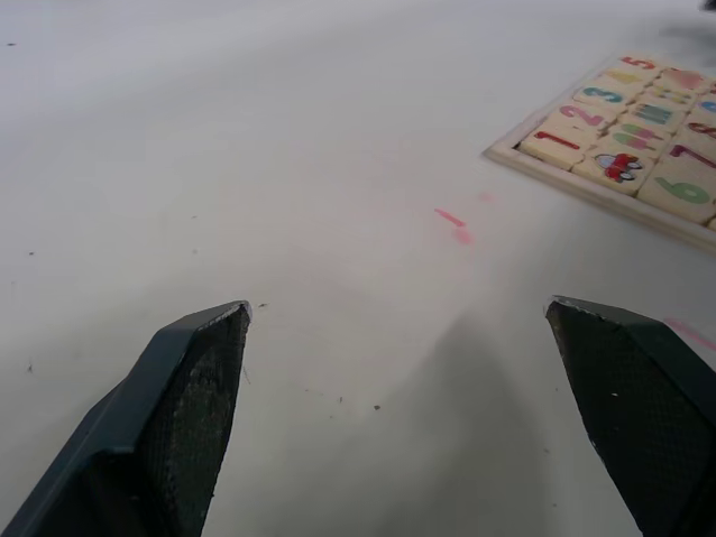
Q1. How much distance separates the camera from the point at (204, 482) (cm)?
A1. 7.3 centimetres.

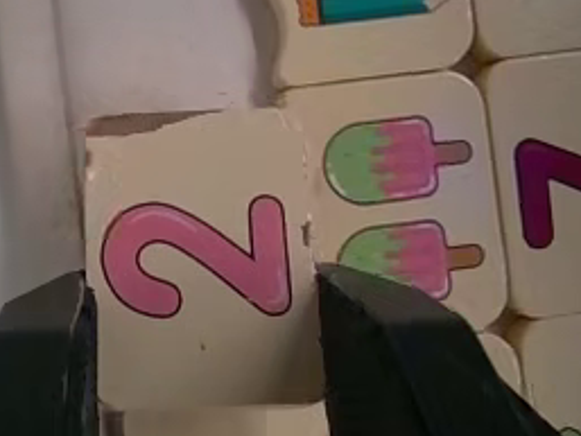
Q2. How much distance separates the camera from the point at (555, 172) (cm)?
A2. 13.3 centimetres.

